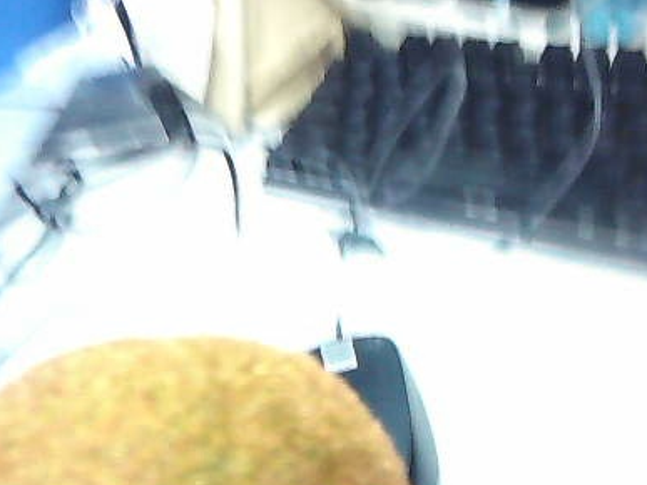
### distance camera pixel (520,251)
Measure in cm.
38.4

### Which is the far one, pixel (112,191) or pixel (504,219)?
pixel (112,191)

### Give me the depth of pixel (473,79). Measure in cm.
42.5

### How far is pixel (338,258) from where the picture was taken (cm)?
40.5

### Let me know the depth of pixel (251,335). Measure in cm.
38.0

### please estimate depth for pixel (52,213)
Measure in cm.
47.8

